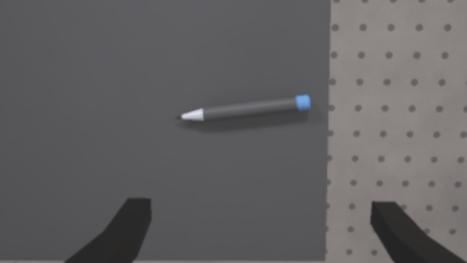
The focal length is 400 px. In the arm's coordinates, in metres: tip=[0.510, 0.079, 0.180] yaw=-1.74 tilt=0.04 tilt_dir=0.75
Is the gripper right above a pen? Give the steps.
Pen: pixel (250, 109)
Spot straight below the gripper: (256, 123)
Offset right in the image: about -0.005 m
Offset up in the image: about 0.012 m
Image right, in the arm's axes = (cos(yaw), sin(yaw)) = (cos(-1.74), sin(-1.74)) = (-0.168, -0.986)
Image up, in the arm's axes = (-sin(yaw), cos(yaw)) = (0.986, -0.168)
Move = offset right * image right + offset up * image up = -0.005 * (-0.168, -0.986) + 0.012 * (0.986, -0.168) = (0.013, 0.003) m
New position = tip + move = (0.510, 0.079) + (0.013, 0.003) = (0.523, 0.082) m
Length of the move = sqrt(0.013^2 + 0.003^2) = 0.013 m
Lined up (within 0.02 m)? 0.013 < 0.02, so yes
